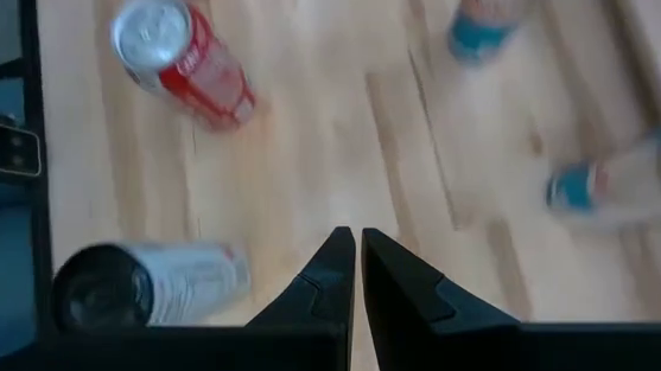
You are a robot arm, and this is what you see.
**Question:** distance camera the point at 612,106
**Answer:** 318 mm.

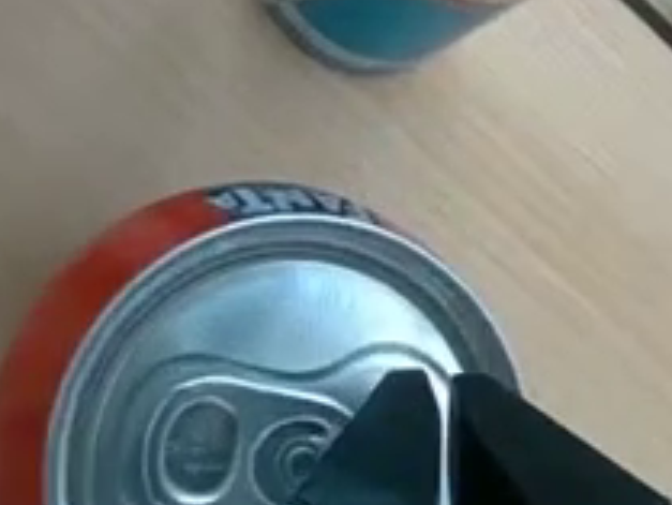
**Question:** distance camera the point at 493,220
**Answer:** 256 mm.

